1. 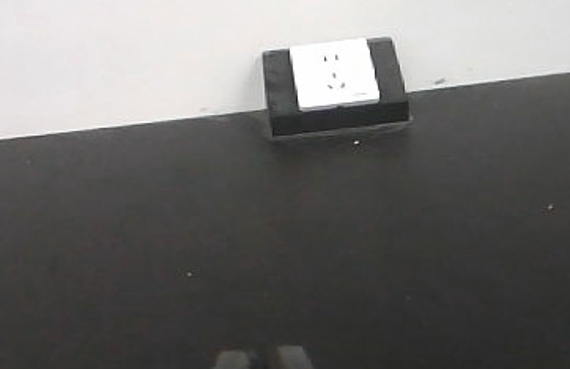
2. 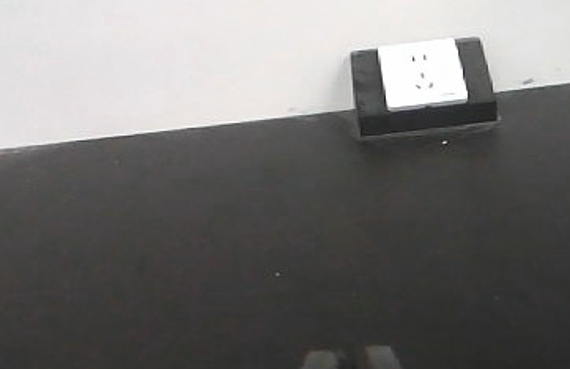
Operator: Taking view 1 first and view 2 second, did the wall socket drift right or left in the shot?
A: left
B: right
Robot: B
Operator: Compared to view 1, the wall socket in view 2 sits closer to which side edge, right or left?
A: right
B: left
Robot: A
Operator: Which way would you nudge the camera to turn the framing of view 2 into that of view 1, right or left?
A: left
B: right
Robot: B
